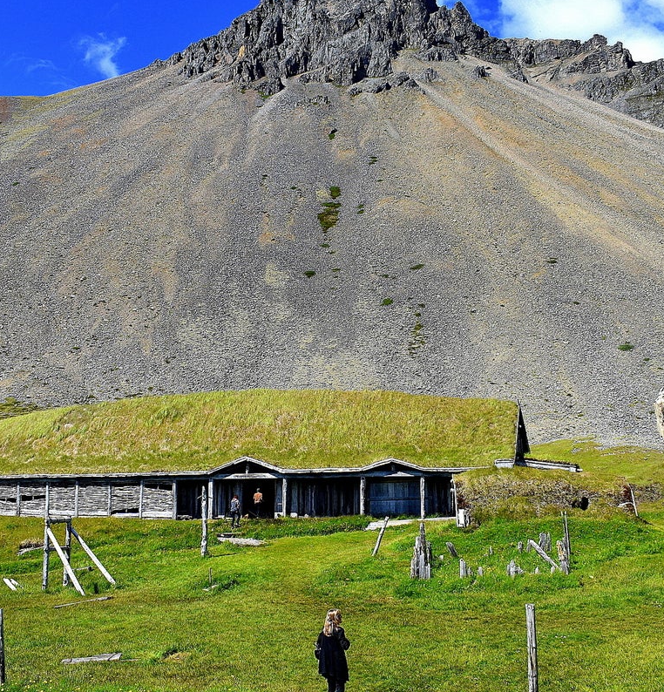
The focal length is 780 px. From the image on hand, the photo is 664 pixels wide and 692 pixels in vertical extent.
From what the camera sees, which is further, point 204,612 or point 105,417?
point 105,417

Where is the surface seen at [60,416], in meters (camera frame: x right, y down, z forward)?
(-16.98, 4.40, 48.88)

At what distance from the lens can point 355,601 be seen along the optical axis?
2255 cm

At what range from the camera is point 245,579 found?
26.5 meters

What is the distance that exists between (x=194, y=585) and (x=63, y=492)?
21.7m

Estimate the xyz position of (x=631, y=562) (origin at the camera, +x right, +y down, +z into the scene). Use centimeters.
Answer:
(927, 672, 2405)

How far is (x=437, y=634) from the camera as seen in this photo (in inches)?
730

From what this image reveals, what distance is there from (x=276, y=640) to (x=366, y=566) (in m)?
8.71

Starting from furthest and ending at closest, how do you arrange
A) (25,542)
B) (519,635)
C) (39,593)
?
(25,542) > (39,593) > (519,635)

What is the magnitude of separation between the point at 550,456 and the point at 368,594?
4704 centimetres

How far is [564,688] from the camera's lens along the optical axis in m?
14.3

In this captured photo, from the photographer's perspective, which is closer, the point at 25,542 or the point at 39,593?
the point at 39,593

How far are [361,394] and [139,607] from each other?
26131 millimetres

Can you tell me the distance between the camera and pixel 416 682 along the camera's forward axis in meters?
15.3

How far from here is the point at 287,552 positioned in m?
32.0

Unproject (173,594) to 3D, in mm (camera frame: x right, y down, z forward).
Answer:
(-5174, 8150, 25572)

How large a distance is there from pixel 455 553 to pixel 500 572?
258 cm

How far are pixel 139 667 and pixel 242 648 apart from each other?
7.89 feet

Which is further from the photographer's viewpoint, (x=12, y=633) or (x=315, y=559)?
(x=315, y=559)

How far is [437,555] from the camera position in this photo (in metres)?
27.0

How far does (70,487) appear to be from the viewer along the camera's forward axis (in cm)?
4488

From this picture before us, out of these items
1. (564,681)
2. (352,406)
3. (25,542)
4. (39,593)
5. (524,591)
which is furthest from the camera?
(352,406)

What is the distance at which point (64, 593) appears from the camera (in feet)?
88.6
